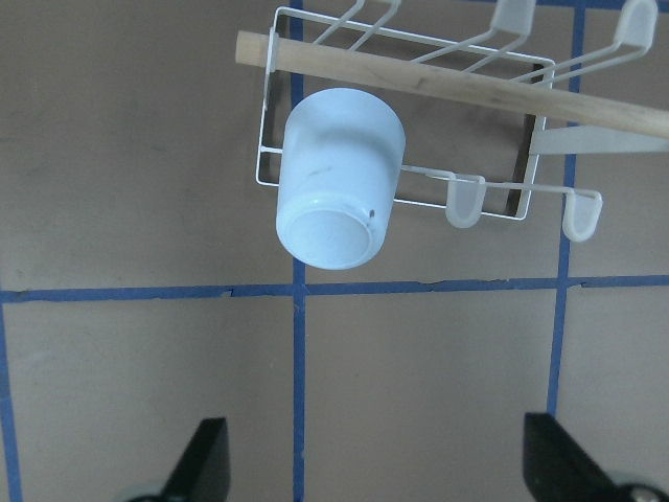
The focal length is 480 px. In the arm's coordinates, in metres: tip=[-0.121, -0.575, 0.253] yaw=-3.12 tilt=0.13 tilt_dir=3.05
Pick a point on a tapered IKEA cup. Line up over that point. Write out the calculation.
Tapered IKEA cup: pixel (338, 179)
Where the gripper would land: (314, 287)
Gap right in the picture ≈ 0.001 m
Gap up in the picture ≈ 0.086 m
Picture right, in the arm's axes = (cos(yaw), sin(yaw)) = (cos(-3.12), sin(-3.12)) = (-1.000, -0.022)
Picture up, in the arm's axes = (-sin(yaw), cos(yaw)) = (0.022, -1.000)
Move = gap right · picture right + gap up · picture up = 0.001 · (-1.000, -0.022) + 0.086 · (0.022, -1.000) = (0.001, -0.086) m
Target = tip + move = (-0.121, -0.575) + (0.001, -0.086) = (-0.120, -0.661) m
Length of the move = √(0.001² + (-0.086)²) = 0.086 m
Already lined up (within 0.02 m)? 0.086 ≥ 0.02, so no
